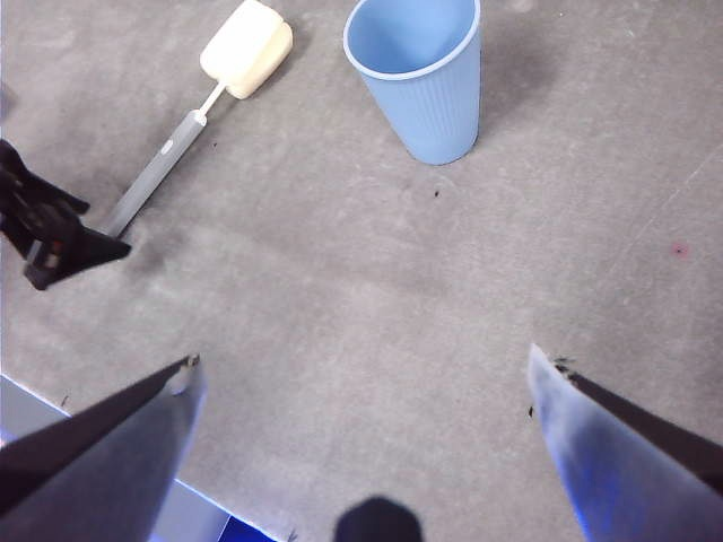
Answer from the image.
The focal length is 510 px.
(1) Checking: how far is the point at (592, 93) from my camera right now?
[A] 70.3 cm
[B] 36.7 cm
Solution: B
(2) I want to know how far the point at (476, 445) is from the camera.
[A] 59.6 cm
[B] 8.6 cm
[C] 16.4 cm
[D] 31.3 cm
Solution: B
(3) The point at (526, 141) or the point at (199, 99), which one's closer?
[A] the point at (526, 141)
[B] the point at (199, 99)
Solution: A
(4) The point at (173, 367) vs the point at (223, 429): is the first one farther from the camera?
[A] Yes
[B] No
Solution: B
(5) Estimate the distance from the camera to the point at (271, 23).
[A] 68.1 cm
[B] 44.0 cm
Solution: B
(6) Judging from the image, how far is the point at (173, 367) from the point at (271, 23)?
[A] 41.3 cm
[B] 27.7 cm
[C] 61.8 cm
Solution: A
